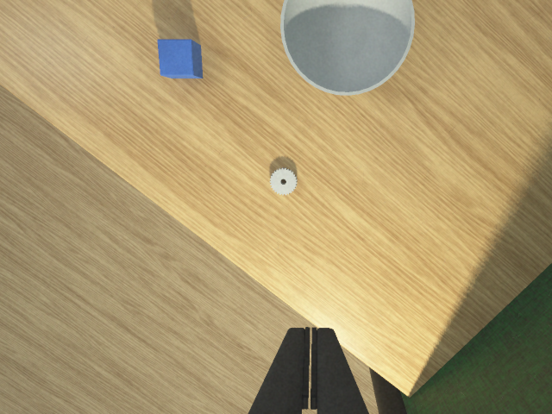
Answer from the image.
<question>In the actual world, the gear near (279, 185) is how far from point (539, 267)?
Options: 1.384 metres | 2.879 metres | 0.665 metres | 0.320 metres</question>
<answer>0.320 metres</answer>
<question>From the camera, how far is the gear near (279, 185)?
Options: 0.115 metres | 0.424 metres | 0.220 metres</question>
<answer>0.424 metres</answer>
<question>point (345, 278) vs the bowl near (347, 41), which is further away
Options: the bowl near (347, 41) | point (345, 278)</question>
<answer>point (345, 278)</answer>
